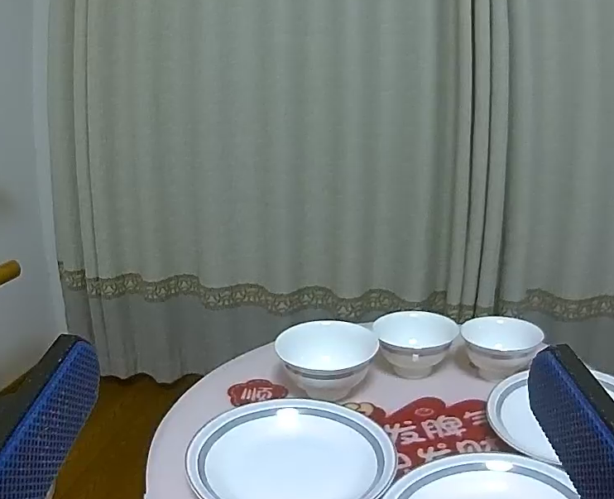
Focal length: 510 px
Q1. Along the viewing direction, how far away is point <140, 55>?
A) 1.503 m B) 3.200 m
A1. A

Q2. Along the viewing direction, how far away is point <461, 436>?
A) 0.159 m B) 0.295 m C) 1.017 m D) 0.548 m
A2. D

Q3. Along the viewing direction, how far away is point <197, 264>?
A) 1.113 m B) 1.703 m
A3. B

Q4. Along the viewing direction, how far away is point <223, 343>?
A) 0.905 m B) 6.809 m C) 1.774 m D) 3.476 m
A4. C

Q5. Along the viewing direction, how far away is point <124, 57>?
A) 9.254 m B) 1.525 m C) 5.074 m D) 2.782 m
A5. B

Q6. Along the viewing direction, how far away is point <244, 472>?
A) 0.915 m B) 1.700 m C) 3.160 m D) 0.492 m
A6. D

